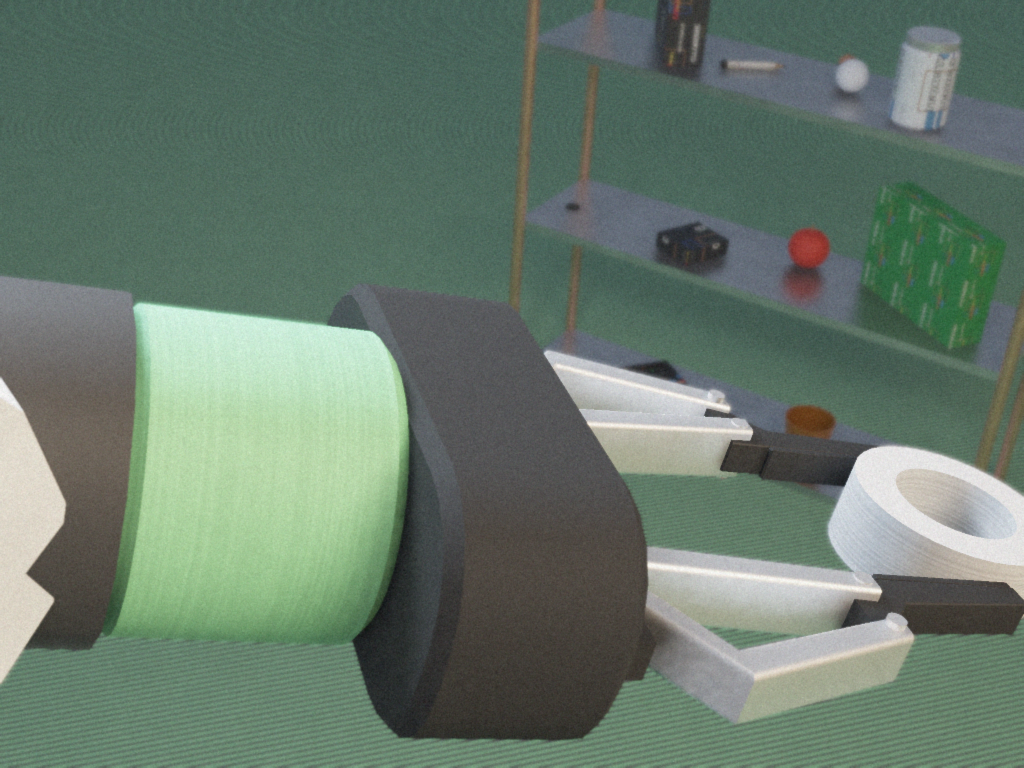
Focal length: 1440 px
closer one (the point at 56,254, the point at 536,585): point at 536,585
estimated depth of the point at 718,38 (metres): 2.20
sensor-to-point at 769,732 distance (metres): 1.79
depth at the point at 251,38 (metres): 3.90
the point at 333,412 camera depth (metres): 0.28
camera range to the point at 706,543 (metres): 2.11
